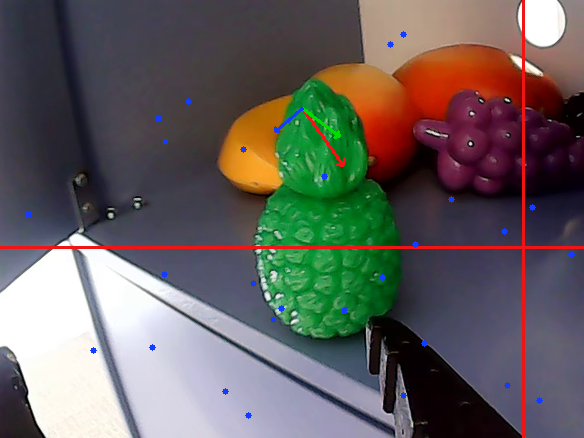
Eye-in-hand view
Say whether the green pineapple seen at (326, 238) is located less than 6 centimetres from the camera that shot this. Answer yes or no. no
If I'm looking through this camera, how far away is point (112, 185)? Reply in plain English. The camera is separated from point (112, 185) by 31.9 centimetres.
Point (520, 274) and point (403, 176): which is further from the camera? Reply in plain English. Of point (520, 274) and point (403, 176), the more remote from the camera is point (403, 176).
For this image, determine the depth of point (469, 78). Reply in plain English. Measured from the camera, point (469, 78) is 28.7 centimetres away.
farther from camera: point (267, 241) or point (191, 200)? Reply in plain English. Comparing point (191, 200) and point (267, 241), the more distant object is point (191, 200).
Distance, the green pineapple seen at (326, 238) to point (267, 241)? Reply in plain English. The 3D distance between the green pineapple seen at (326, 238) and point (267, 241) comes to 1.9 centimetres.
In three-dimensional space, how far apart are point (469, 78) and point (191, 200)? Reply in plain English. The distance of point (469, 78) from point (191, 200) is about 15.6 centimetres.
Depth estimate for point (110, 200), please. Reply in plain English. The range from the camera to point (110, 200) is 31.9 centimetres.
